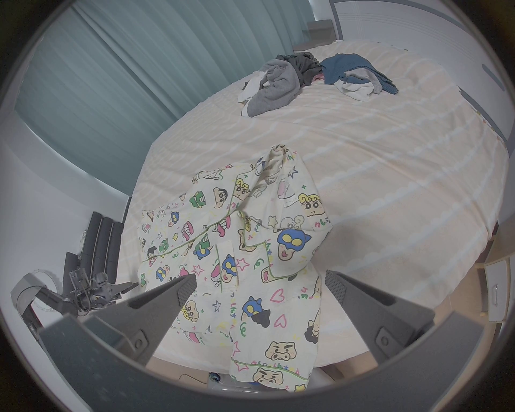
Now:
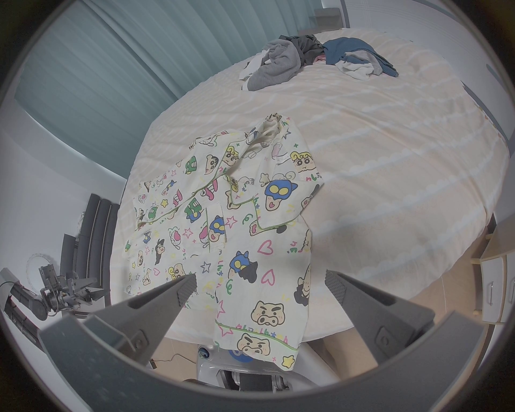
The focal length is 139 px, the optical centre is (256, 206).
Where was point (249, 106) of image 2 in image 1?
[250, 134]
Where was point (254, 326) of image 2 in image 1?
[268, 361]
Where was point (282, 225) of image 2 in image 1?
[294, 274]
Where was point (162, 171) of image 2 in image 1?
[165, 201]
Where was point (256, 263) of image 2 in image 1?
[268, 311]
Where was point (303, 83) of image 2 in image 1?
[304, 107]
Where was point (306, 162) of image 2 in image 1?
[315, 205]
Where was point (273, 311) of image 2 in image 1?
[286, 348]
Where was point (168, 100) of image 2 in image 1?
[167, 120]
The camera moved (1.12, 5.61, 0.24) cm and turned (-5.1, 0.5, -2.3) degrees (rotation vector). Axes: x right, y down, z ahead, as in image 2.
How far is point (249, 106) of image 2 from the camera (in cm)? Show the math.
Same point in image 1: (250, 134)
Lens distortion: too large to triangulate
Depth by eye: about 37.7 cm
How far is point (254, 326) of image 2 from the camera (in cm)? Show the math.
Same point in image 1: (268, 361)
Lens distortion: too large to triangulate
Depth by eye: about 16.0 cm
